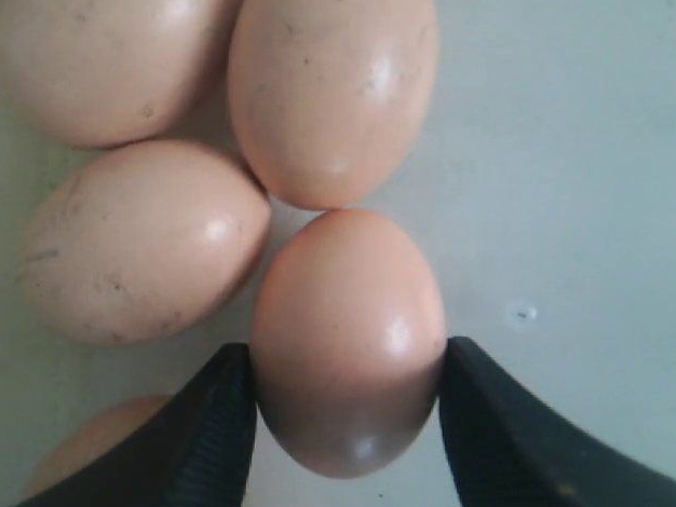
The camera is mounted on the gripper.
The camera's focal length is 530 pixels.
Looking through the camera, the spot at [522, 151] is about 14cm away.
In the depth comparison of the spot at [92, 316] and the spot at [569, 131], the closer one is the spot at [92, 316].
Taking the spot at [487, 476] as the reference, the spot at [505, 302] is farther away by 6cm.
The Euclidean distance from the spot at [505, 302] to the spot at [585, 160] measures 4cm.
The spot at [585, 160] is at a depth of 14cm.
